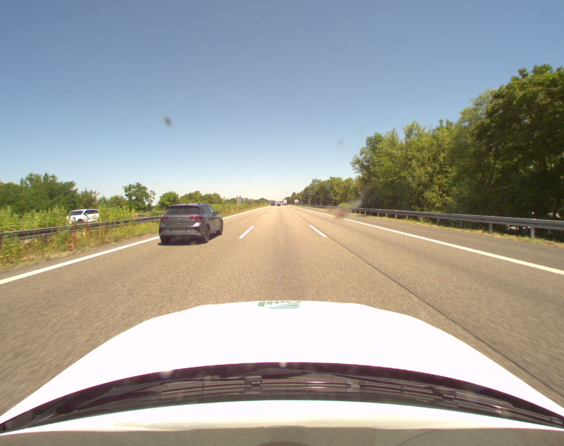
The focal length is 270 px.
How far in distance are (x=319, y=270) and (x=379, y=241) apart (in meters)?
5.18

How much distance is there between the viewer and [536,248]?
858 cm

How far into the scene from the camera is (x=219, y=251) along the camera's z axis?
8.72 meters

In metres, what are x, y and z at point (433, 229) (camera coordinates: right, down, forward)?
(7.97, 0.31, 14.36)

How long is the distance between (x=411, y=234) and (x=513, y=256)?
16.2 feet

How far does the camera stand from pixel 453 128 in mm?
17617

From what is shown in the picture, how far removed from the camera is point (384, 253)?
8055 mm

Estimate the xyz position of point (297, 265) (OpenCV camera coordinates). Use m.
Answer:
(0.35, 1.00, 6.54)

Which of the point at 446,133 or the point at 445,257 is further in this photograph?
the point at 446,133

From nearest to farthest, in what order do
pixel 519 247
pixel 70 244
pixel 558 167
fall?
pixel 519 247 → pixel 70 244 → pixel 558 167

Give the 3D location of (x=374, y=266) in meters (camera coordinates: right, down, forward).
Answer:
(2.18, 1.00, 6.52)

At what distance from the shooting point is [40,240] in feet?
28.7

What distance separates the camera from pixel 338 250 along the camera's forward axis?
861 cm

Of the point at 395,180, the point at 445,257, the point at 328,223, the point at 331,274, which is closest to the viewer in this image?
the point at 331,274

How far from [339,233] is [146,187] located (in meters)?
59.0

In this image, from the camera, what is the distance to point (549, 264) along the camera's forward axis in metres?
6.45

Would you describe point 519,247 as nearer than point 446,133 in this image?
Yes

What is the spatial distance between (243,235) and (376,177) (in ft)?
92.1

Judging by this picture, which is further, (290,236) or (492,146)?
(492,146)

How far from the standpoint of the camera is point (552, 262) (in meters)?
6.72

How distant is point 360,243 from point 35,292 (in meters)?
8.99

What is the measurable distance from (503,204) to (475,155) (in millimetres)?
3115

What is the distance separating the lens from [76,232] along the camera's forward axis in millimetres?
10299
